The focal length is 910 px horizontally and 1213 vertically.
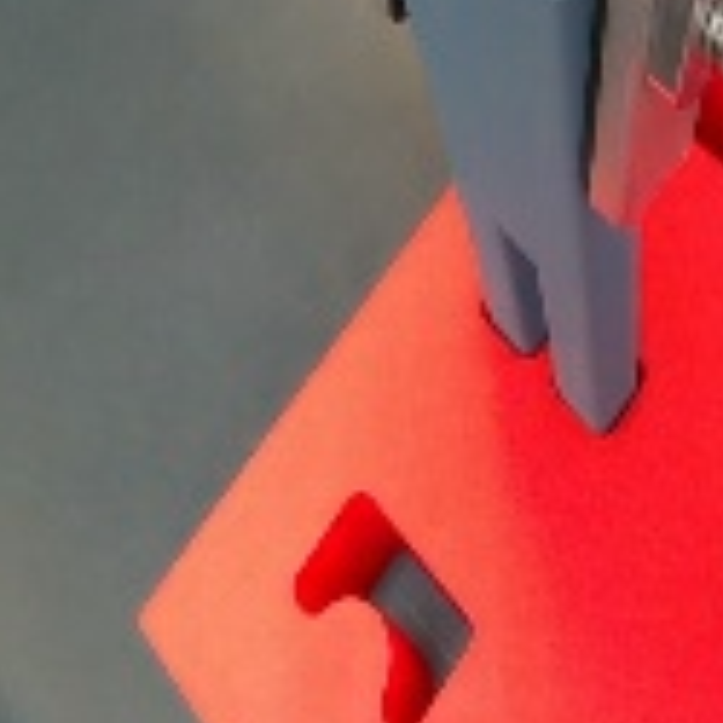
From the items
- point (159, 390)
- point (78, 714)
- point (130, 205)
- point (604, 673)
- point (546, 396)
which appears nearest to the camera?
point (604, 673)

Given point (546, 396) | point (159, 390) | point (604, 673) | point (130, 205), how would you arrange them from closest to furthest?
1. point (604, 673)
2. point (546, 396)
3. point (159, 390)
4. point (130, 205)

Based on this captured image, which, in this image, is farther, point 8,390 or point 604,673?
point 8,390

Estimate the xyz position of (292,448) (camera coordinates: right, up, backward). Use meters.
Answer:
(-0.017, -0.016, -0.241)

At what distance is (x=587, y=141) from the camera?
12.6cm

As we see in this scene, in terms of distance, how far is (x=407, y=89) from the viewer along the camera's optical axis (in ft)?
1.050

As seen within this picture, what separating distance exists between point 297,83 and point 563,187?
8.42 inches

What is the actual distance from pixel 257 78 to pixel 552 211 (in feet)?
0.708

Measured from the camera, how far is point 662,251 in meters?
0.228

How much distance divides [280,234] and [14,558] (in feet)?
0.377

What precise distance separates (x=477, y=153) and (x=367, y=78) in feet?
0.587

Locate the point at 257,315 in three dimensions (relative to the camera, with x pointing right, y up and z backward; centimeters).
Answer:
(-3.4, 1.2, -31.1)

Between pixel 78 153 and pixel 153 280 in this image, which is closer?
pixel 153 280

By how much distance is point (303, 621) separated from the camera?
22.7 centimetres

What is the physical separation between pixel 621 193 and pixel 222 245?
0.216m

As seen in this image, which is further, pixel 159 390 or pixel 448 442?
pixel 159 390

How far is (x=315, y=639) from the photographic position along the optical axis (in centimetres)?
22.5

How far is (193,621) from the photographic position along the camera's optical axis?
0.235m

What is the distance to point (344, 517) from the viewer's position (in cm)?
23.6

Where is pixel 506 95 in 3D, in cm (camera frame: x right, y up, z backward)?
(2.1, 2.9, -12.9)

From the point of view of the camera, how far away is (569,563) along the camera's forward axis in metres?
0.214

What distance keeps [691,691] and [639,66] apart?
5.18 inches

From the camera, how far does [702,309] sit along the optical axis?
22.1 cm
